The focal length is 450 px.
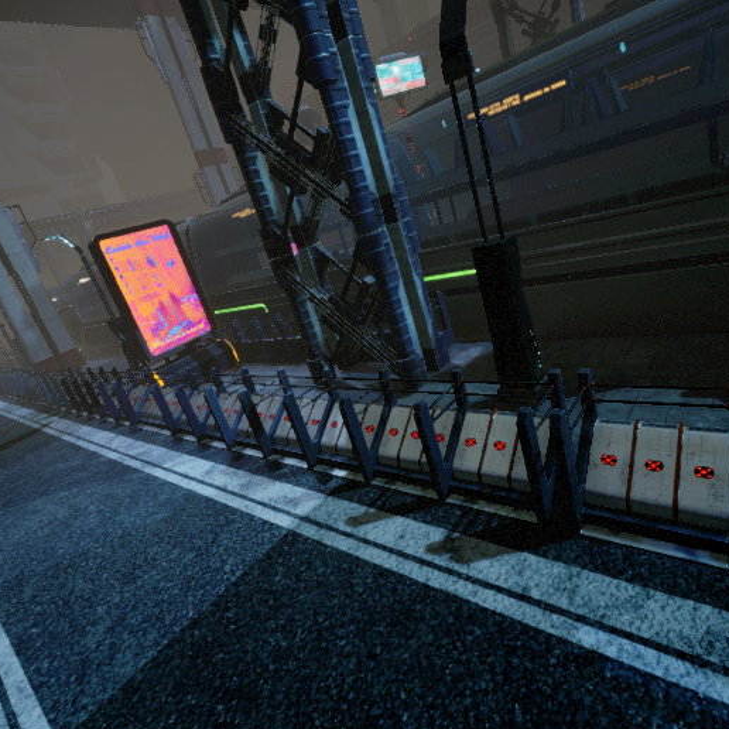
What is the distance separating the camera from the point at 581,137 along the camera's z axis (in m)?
7.55

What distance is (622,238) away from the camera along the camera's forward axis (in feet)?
24.9

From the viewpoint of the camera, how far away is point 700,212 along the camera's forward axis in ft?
22.5

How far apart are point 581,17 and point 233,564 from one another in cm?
1989

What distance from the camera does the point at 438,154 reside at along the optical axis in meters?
34.3

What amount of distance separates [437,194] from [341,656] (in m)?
9.27

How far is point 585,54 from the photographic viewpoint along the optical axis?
1585 centimetres

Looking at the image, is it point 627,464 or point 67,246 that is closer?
point 627,464

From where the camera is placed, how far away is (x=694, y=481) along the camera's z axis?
13.0ft

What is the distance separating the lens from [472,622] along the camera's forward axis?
153 inches

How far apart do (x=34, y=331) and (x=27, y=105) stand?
80.4m

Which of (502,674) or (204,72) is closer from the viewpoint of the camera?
(502,674)

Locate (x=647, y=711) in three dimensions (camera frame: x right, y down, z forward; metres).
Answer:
(1.82, 2.23, 2.94)

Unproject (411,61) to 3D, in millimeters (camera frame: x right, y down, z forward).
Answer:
(2234, -14297, 21209)

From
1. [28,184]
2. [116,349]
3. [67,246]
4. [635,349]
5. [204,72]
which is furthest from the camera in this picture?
[28,184]

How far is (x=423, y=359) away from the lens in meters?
8.69

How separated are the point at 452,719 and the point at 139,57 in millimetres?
89334

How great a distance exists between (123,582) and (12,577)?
242cm

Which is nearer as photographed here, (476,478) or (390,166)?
(476,478)

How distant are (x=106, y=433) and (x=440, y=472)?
34.4ft

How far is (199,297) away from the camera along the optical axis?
45.9 ft

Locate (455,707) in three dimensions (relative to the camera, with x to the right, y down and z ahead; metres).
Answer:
(0.66, 2.48, 3.30)

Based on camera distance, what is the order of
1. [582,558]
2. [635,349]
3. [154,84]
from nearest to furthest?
[582,558] → [635,349] → [154,84]
